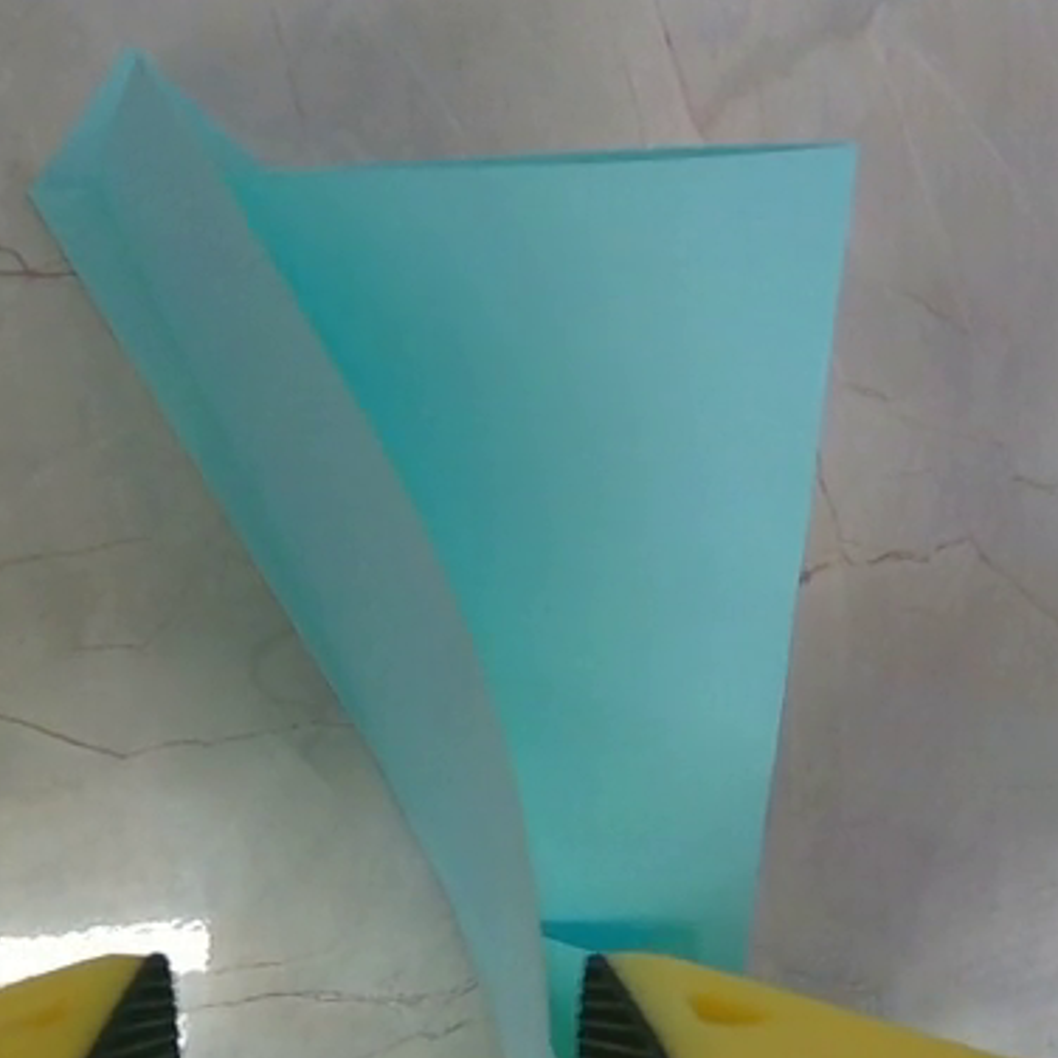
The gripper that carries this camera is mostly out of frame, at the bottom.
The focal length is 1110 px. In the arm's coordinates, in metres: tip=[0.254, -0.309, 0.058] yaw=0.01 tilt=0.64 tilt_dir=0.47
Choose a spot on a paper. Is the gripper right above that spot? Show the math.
Paper: at (609, 536)
Going straight down, the gripper lands at: (178, 850)
Offset right in the picture ~ 0.039 m
Offset up in the picture ~ 0.036 m
Picture right, in the arm's axes = (cos(yaw), sin(yaw)) = (cos(0.01), sin(0.01)) = (1.000, 0.010)
Picture up, in the arm's axes = (-sin(yaw), cos(yaw)) = (-0.010, 1.000)
Move = offset right * picture right + offset up * picture up = 0.039 * (1.000, 0.010) + 0.036 * (-0.010, 1.000) = (0.039, 0.036) m
Target = tip + move = (0.254, -0.309) + (0.039, 0.036) = (0.293, -0.273) m
Distance to move = sqrt(0.039**2 + 0.036**2) = 0.053 m
Lined up (within 0.02 m)? 0.053 >= 0.02, so no
